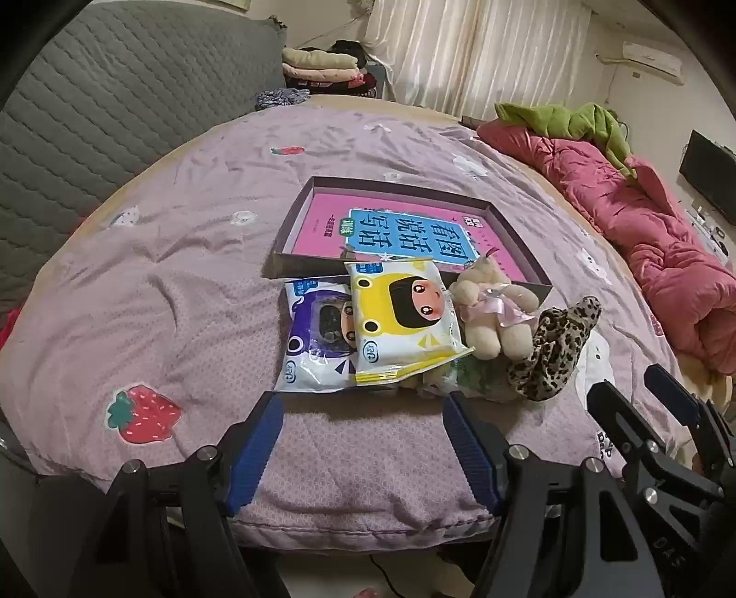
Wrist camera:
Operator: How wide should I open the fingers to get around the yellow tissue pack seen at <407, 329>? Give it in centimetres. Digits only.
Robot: 7.0
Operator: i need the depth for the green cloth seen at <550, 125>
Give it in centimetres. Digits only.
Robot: 72.0
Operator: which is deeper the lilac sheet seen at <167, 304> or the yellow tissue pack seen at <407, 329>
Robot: lilac sheet
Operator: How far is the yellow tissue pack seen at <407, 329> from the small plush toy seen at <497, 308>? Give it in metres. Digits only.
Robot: 0.065
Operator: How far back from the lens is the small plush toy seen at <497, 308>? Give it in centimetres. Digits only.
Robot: 18.1
